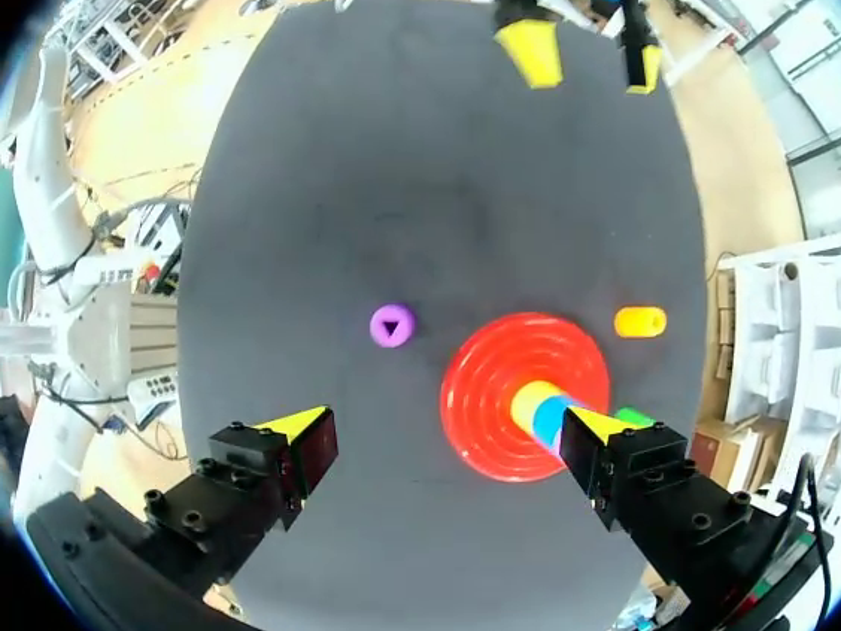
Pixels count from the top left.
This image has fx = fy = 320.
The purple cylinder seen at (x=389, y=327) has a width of 3 centimeters.
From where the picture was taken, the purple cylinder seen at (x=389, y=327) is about 24 centimeters away.
